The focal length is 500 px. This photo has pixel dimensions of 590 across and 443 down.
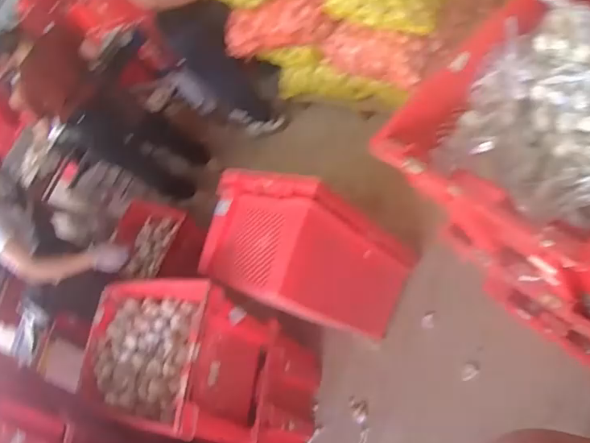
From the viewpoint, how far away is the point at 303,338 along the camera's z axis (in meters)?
1.728

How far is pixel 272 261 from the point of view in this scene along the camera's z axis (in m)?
1.334

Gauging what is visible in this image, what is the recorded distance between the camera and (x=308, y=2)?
73.08 inches

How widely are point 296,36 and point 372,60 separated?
0.348 meters

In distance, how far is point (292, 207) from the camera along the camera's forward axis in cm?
133.5

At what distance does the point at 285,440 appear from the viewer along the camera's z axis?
1544mm

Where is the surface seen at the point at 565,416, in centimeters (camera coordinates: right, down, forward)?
(68.8, 53.9, 110.6)

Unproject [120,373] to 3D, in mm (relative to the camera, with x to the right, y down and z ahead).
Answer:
(-632, 496, 1571)

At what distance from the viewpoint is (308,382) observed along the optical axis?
1.713 metres

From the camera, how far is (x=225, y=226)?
155.4 cm

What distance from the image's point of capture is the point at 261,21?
6.491 feet

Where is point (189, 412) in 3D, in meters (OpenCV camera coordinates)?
(-0.308, 0.487, 1.229)

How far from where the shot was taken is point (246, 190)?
152.2 centimetres
